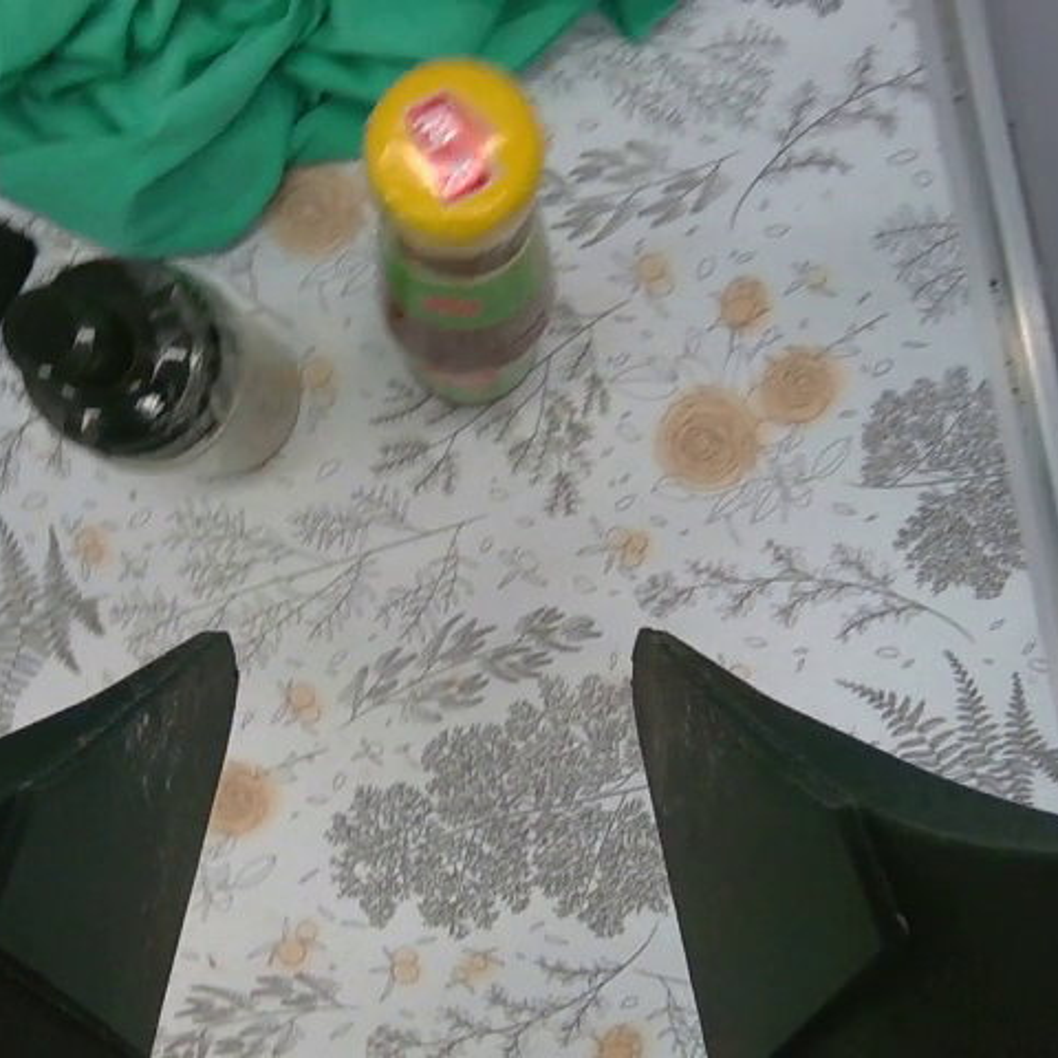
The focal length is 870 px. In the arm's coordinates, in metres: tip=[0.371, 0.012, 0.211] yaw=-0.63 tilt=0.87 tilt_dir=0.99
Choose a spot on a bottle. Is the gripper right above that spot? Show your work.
Bottle: pixel (137, 358)
Where the gripper would land: (467, 586)
Gap right in the picture ≈ -0.085 m
Gap up in the picture ≈ 0.068 m
Picture right, in the arm's axes = (cos(yaw), sin(yaw)) = (cos(-0.63), sin(-0.63)) = (0.808, -0.589)
Picture up, in the arm's axes = (-sin(yaw), cos(yaw)) = (0.589, 0.808)
Move = gap right × picture right + gap up × picture up = -0.085 × (0.808, -0.589) + 0.068 × (0.589, 0.808) = (-0.029, 0.105) m
Target = tip + move = (0.371, 0.012) + (-0.029, 0.105) = (0.342, 0.117) m
Length of the move = √((-0.029)² + 0.105²) = 0.109 m
Lined up (within 0.02 m)? 0.109 ≥ 0.02, so no
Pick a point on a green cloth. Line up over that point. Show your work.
Green cloth: pixel (146, 122)
Where the gripper would land: (467, 586)
Gap right in the picture ≈ -0.109 m
Gap up in the picture ≈ 0.162 m
Picture right, in the arm's axes = (cos(yaw), sin(yaw)) = (cos(-0.63), sin(-0.63)) = (0.808, -0.589)
Picture up, in the arm's axes = (-sin(yaw), cos(yaw)) = (0.589, 0.808)
Move = gap right × picture right + gap up × picture up = -0.109 × (0.808, -0.589) + 0.162 × (0.589, 0.808) = (0.007, 0.195) m
Target = tip + move = (0.371, 0.012) + (0.007, 0.195) = (0.378, 0.207) m
Length of the move = √(0.007² + 0.195²) = 0.195 m
Lined up to begin with (within 0.02 m)? 0.195 ≥ 0.02, so no
